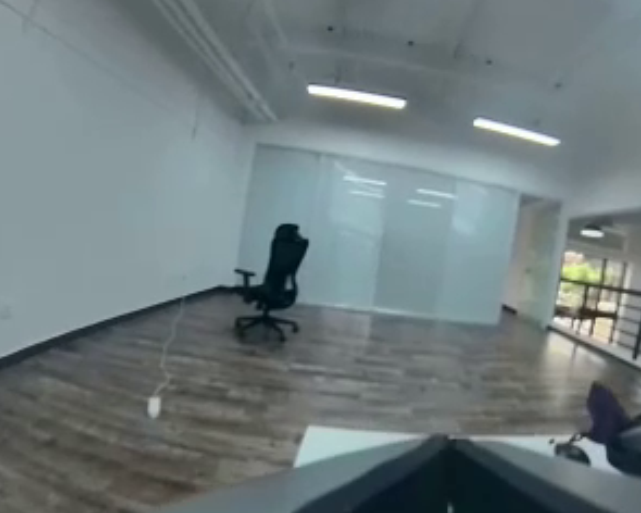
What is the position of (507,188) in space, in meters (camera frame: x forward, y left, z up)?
(4.316, -2.697, 1.097)

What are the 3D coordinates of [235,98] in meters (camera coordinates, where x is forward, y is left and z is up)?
(4.466, 1.213, 2.091)

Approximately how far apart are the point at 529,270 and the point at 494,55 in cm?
334.8

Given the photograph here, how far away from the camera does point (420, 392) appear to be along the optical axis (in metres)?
2.182

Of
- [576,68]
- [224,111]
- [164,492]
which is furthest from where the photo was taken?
[224,111]

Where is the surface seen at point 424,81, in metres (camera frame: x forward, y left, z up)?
(4.084, -1.264, 2.414)

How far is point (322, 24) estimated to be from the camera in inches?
142.51

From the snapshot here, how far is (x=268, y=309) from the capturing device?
10.704 feet

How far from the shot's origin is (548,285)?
4168mm

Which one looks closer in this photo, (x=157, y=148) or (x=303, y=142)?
(x=157, y=148)

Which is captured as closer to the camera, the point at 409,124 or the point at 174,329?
the point at 174,329

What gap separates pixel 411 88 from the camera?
4339mm

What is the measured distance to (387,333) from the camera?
364.3 cm

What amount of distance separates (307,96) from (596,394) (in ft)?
17.022

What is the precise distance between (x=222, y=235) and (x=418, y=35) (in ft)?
11.533

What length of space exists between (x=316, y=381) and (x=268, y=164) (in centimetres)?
347.4

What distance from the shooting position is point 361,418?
6.027 ft

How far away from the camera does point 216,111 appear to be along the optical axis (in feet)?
13.497

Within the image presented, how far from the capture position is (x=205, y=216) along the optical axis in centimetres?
429.8

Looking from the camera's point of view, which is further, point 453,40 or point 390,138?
point 390,138

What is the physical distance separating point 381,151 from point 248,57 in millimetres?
2122

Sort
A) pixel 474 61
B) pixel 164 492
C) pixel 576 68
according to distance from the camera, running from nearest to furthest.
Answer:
1. pixel 164 492
2. pixel 576 68
3. pixel 474 61

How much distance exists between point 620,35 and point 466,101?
234.2 cm
